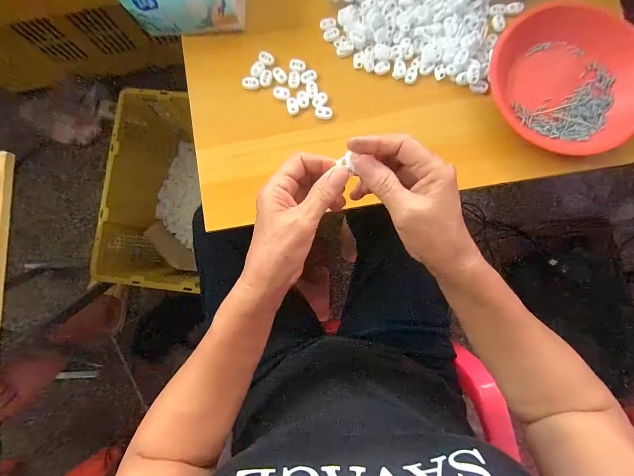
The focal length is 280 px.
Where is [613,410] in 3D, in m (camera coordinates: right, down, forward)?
(0.263, 0.153, 0.247)

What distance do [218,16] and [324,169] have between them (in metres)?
0.28

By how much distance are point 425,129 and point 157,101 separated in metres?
0.74

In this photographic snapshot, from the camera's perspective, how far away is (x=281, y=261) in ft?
0.77

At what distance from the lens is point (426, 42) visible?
36.5cm

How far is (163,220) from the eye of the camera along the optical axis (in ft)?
2.65

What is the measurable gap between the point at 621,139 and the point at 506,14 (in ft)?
0.71

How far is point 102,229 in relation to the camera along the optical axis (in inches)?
25.72

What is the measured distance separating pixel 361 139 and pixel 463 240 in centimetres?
12.0

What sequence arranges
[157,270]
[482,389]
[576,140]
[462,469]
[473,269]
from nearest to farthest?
[462,469], [473,269], [576,140], [482,389], [157,270]

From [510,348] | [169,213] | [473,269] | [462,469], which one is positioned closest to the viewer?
[462,469]

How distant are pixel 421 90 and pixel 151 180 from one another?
73.3cm

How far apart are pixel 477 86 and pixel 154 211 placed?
0.80 meters

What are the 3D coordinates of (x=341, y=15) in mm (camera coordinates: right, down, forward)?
(33, -298, 373)

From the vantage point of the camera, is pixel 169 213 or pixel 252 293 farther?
pixel 169 213

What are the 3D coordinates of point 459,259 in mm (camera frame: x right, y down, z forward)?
(122, 18, 238)

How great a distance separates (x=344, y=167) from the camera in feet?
0.81

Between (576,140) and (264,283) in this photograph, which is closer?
(264,283)

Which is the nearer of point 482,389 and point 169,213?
point 482,389

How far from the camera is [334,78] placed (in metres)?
0.38

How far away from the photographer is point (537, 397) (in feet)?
0.89

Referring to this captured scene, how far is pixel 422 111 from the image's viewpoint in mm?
383

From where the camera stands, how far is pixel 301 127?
37.8 cm
